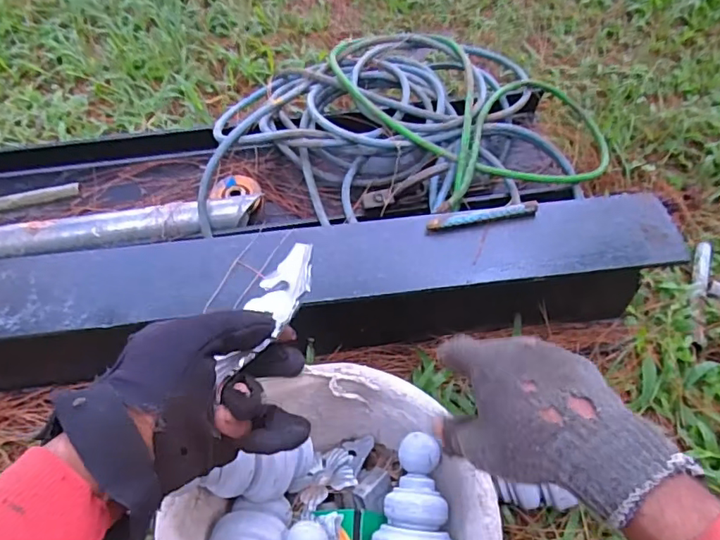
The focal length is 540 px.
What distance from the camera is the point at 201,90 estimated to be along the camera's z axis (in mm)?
1043

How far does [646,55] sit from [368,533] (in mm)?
1075

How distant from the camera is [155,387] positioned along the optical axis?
11.87 inches

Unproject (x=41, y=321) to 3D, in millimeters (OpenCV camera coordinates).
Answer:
(-314, 50, 530)

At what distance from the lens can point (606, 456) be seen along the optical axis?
293 mm

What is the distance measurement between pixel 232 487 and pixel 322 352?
25.4 cm

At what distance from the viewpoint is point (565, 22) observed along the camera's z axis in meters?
1.183

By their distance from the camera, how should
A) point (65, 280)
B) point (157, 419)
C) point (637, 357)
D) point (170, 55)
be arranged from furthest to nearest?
point (170, 55), point (637, 357), point (65, 280), point (157, 419)

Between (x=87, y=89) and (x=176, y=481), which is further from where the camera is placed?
(x=87, y=89)

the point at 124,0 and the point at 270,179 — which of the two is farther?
the point at 124,0

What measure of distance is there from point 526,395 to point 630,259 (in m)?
0.299

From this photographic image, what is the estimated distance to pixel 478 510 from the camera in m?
0.465

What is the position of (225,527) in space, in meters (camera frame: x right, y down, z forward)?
(-0.120, 0.230, 0.482)

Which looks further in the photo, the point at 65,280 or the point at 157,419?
the point at 65,280

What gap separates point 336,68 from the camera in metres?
0.807

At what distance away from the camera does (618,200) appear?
23.36 inches

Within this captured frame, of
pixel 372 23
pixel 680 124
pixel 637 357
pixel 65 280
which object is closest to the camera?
pixel 65 280

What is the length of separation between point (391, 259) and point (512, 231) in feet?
0.453

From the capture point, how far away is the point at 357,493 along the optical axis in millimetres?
554

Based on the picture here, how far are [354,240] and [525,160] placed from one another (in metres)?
0.412

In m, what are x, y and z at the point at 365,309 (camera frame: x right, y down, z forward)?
(0.006, 0.048, 0.662)

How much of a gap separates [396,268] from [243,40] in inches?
31.61

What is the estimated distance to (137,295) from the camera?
54.6 cm
